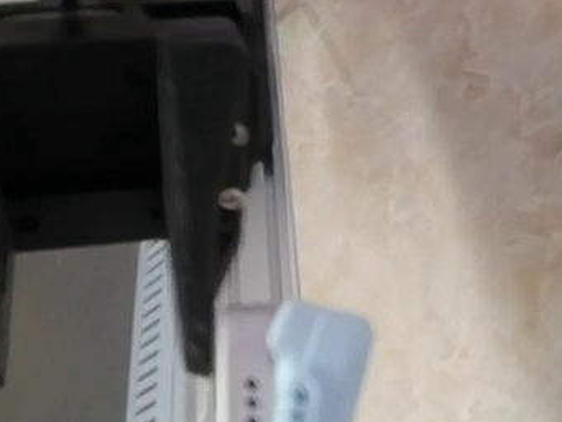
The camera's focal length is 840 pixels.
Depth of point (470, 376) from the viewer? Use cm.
Roughly 30.7 cm.
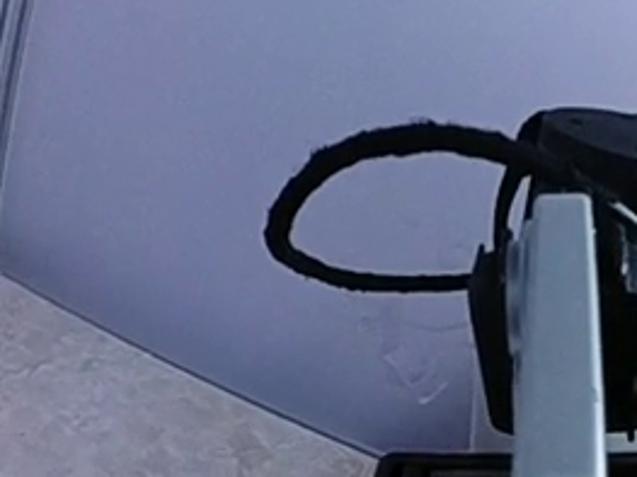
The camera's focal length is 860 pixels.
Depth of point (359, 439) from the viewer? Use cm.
Roughly 80.3 cm.
